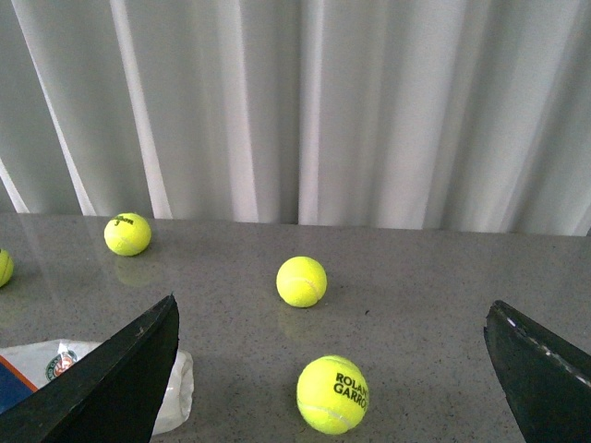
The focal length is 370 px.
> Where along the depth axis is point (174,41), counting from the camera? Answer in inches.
Roughly 22.4 in.
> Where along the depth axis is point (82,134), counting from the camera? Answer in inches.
Roughly 25.2 in.
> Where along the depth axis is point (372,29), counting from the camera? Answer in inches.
Roughly 21.3 in.
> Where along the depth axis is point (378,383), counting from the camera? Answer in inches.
Roughly 15.7 in.
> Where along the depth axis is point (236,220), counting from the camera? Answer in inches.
Roughly 28.8 in.
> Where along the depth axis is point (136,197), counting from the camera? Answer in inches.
Roughly 29.2 in.
